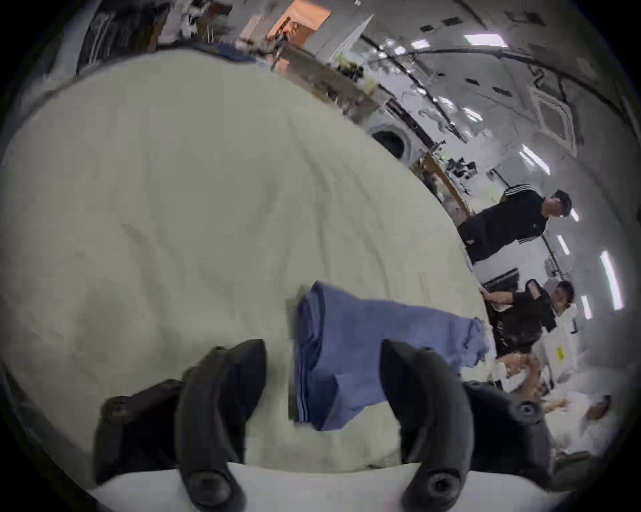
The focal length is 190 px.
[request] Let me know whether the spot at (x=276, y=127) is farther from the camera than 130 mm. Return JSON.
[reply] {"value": true}
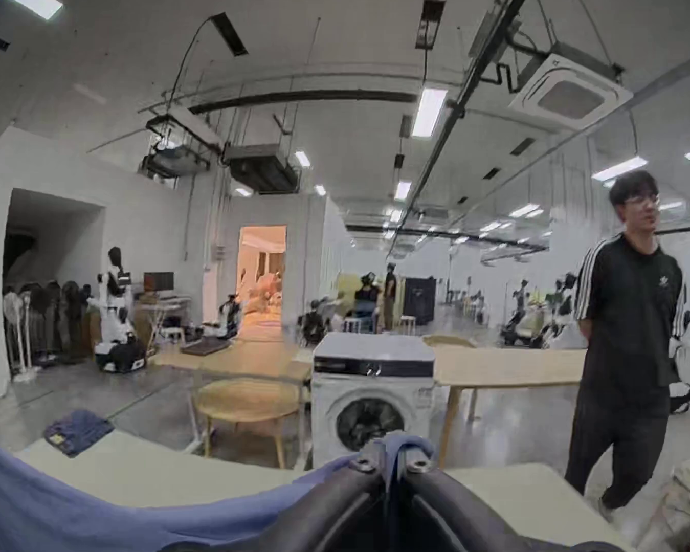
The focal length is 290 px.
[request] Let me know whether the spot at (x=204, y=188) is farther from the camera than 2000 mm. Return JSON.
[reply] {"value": true}
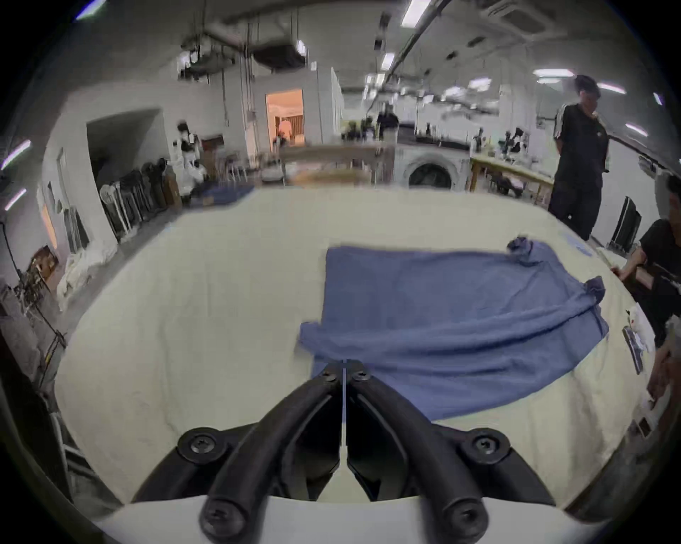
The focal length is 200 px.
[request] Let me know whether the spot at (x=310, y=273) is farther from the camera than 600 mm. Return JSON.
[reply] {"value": false}
